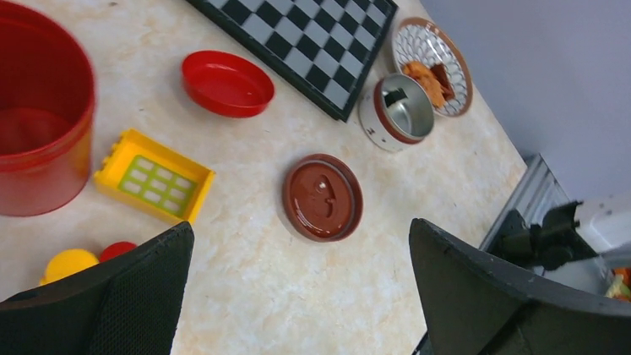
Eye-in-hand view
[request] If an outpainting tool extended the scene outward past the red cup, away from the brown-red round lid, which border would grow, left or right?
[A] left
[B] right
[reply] A
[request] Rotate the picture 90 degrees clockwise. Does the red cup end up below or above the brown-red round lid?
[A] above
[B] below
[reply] A
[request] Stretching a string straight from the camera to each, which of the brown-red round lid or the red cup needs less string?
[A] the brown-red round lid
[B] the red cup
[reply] B
